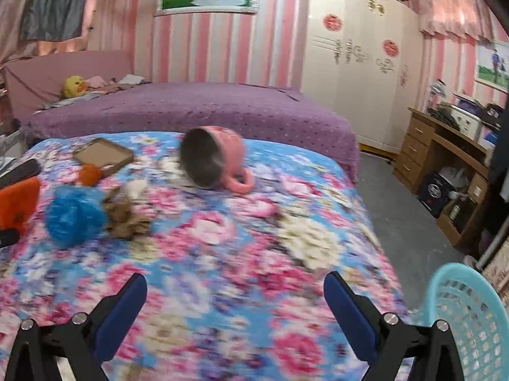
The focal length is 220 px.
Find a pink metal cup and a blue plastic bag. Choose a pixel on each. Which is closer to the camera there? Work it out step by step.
Pink metal cup: pixel (211, 151), depth ~ 26.9 cm
Blue plastic bag: pixel (76, 216), depth ~ 15.1 cm
Depths: 15.1 < 26.9
Closer: blue plastic bag
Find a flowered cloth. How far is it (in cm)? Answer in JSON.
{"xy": [236, 344], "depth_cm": 12.1}
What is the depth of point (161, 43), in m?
2.10
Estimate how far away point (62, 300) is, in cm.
12.3
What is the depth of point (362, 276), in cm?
16.4
